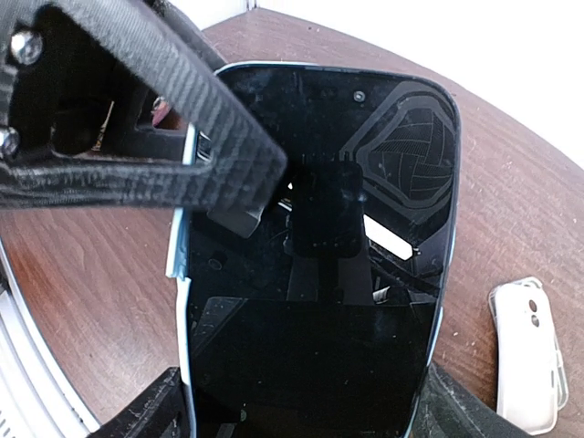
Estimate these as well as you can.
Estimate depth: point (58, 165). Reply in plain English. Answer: It's about 53 mm away.
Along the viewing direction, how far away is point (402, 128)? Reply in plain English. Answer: Point (402, 128) sits about 74 mm away.
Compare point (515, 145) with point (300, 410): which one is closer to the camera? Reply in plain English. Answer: Point (300, 410) is closer.
